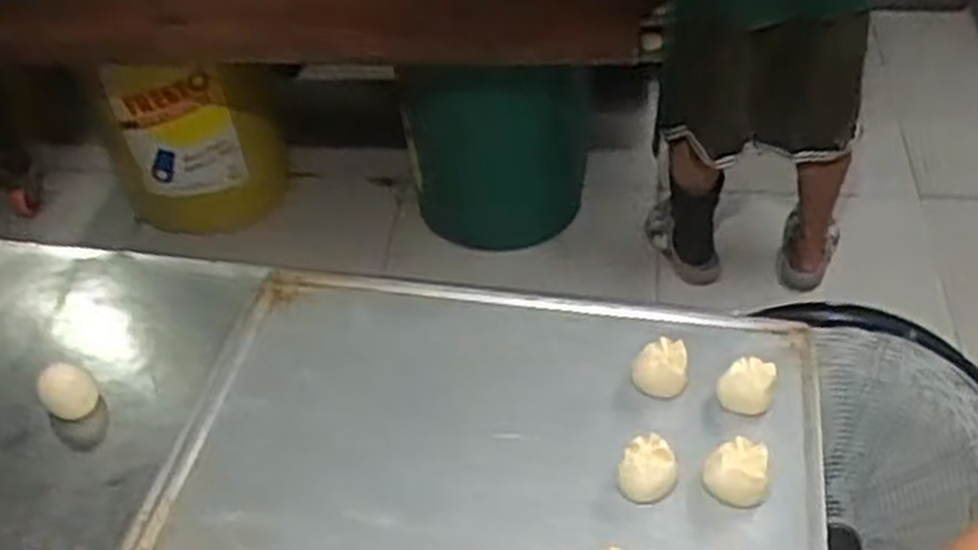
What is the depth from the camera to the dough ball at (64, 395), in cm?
74.6
